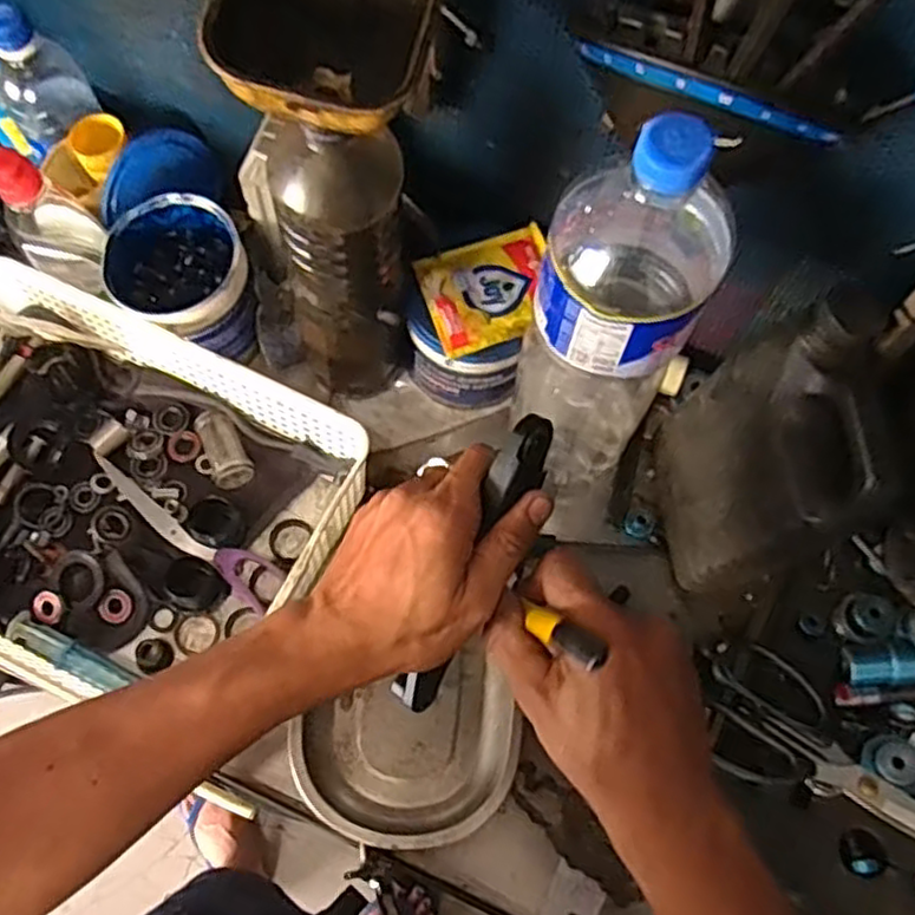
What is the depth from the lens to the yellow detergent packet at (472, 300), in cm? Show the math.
Opposite edges: (416, 283), (545, 240)
Physical size across the view ≈ 9.4 cm
Apparent size = √((545 − 416)² + (283 − 240)²) = 136 px
Focal length ≈ 800 px
Depth = focal length × physical size ÷ apparent size = 800 × 9.4 ÷ 136 = 55.3 cm
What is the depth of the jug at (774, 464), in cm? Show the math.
Opposite edges: (871, 304), (685, 592)
Physical size across the view ≈ 21.8 cm
Apparent size = √((871 − 685)² + (592 − 304)²) = 343 px
Depth = focal length × physical size ÷ apparent size = 800 × 21.8 ÷ 343 = 50.8 cm
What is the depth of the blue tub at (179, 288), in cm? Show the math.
Opposite edges: (201, 196), (201, 347)
Physical size across the view ≈ 11.5 cm
Apparent size = 347 − 196 = 151 px
Depth = focal length × physical size ÷ apparent size = 800 × 11.5 ÷ 151 = 60.9 cm
